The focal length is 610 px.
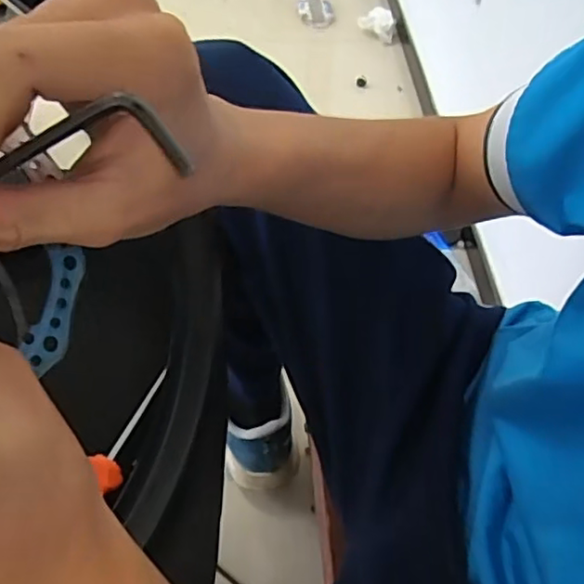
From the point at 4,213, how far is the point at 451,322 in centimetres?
40.1

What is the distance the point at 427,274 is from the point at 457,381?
3.78 inches

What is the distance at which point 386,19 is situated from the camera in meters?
1.350

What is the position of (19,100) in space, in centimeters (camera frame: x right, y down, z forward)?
(-6.8, -4.8, 15.0)

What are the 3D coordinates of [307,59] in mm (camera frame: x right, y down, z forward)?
(35, -511, 1294)

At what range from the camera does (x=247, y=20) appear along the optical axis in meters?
1.374

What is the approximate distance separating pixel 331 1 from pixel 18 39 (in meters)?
1.423

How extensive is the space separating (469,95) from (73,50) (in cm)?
115.1

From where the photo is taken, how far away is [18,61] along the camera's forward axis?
0.144 meters

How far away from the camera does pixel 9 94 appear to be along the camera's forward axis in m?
0.148

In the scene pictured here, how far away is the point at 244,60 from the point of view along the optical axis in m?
0.486

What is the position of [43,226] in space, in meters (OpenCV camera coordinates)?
(-0.071, -0.020, 0.175)

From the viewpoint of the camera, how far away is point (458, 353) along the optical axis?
1.608 feet

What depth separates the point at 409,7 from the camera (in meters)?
1.230

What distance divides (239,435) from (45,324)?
1.585 feet

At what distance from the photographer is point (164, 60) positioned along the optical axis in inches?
6.60

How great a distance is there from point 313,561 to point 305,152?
61.7 cm

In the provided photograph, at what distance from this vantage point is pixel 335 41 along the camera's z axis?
1.337 meters
